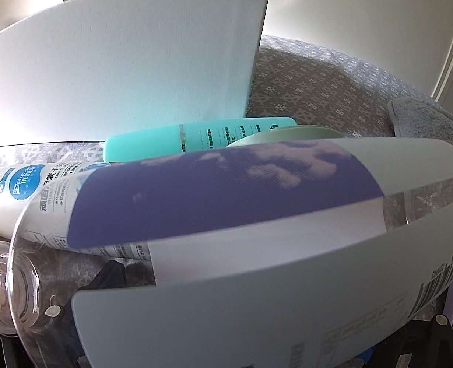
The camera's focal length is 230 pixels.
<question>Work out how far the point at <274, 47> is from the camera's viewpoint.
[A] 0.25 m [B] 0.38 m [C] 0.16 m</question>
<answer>[B]</answer>
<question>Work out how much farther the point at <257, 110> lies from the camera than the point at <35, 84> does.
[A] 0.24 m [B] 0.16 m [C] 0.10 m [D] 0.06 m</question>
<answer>[C]</answer>
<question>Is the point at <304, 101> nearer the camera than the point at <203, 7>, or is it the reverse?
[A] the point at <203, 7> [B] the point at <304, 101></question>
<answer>[A]</answer>
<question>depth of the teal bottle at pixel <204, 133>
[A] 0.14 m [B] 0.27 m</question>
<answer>[A]</answer>
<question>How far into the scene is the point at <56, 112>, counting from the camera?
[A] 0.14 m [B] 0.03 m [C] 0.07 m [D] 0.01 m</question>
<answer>[A]</answer>
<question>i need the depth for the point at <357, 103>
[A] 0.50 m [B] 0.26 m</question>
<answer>[B]</answer>
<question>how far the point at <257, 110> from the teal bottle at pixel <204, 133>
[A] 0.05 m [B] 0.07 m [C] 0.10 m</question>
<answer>[C]</answer>
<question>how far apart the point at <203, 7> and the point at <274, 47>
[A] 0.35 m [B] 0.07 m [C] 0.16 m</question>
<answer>[A]</answer>
